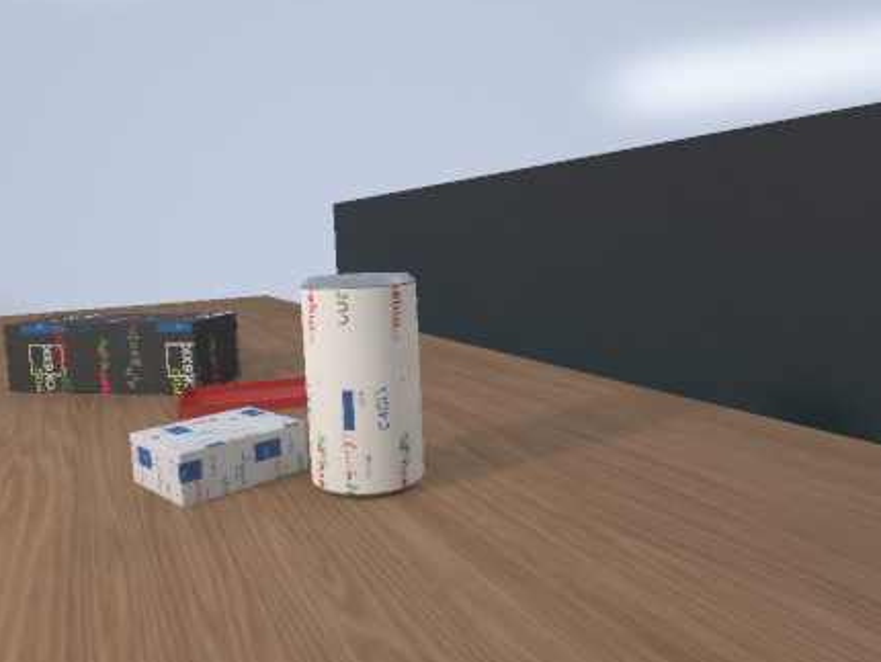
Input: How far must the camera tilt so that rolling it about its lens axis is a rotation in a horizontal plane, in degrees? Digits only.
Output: 82
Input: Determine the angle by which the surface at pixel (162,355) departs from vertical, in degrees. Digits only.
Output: 0
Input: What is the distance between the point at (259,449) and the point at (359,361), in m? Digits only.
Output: 0.09
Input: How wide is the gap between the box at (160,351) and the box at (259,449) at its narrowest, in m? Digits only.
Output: 0.20
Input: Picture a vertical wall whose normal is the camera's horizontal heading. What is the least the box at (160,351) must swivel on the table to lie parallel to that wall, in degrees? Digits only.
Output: 12
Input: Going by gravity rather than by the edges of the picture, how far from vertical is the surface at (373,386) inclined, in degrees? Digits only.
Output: 0
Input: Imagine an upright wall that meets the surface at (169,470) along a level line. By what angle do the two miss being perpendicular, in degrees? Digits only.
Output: 90
